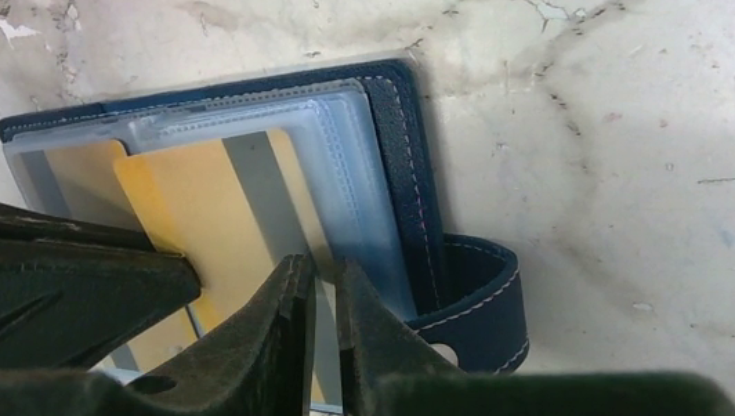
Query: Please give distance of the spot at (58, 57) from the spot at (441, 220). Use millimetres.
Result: 130 millimetres
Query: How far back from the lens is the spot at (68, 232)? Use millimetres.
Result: 158 millimetres
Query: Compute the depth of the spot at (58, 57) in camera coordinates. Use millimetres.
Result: 180 millimetres
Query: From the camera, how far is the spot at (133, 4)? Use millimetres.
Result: 157 millimetres
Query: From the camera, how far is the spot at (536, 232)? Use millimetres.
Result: 131 millimetres
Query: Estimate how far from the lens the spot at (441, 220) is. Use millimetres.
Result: 137 millimetres
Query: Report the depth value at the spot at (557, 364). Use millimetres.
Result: 142 millimetres
